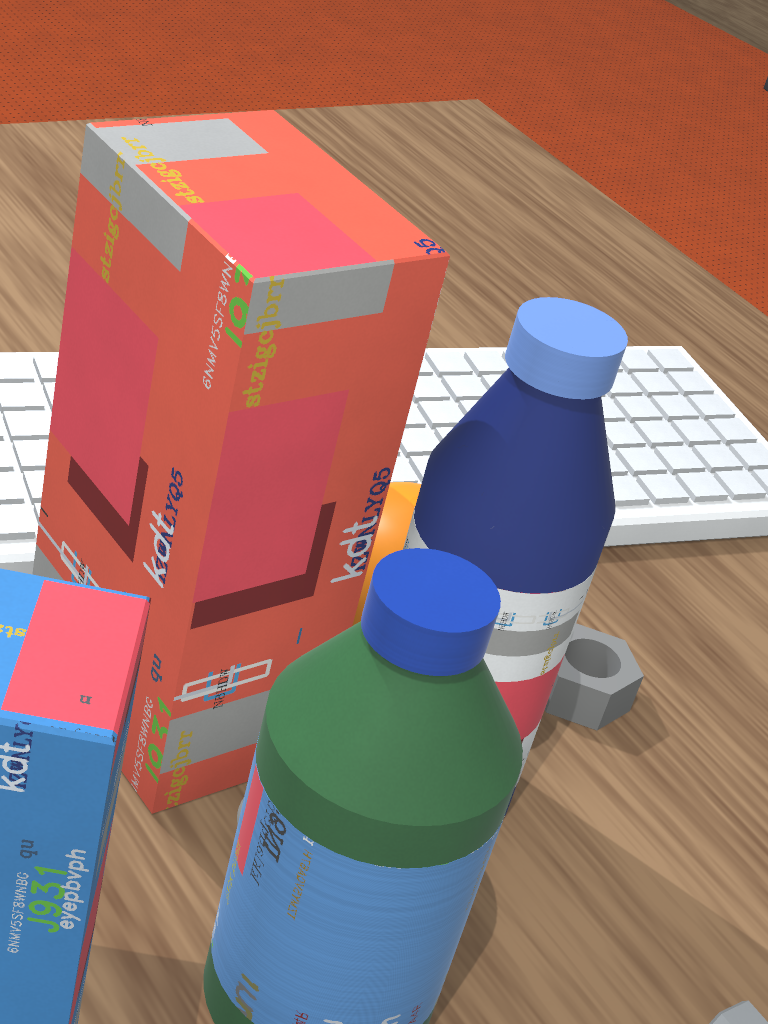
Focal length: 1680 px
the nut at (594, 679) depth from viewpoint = 572 mm.
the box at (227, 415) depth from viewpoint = 420 mm.
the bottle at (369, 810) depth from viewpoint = 381 mm.
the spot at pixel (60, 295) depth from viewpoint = 735 mm.
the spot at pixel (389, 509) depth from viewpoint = 557 mm.
